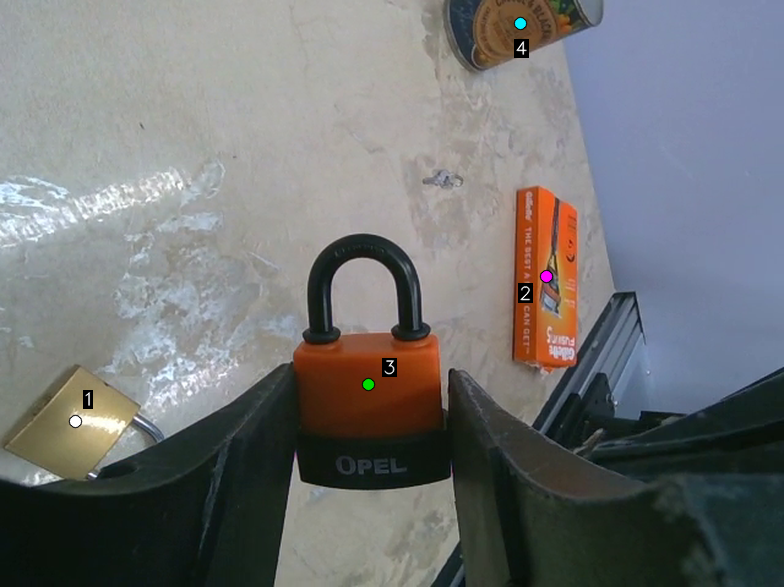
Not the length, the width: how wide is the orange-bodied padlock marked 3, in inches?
1.6 inches

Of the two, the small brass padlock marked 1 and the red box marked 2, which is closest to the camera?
the small brass padlock

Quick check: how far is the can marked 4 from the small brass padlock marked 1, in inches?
15.5 inches

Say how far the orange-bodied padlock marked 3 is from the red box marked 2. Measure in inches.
15.2 inches

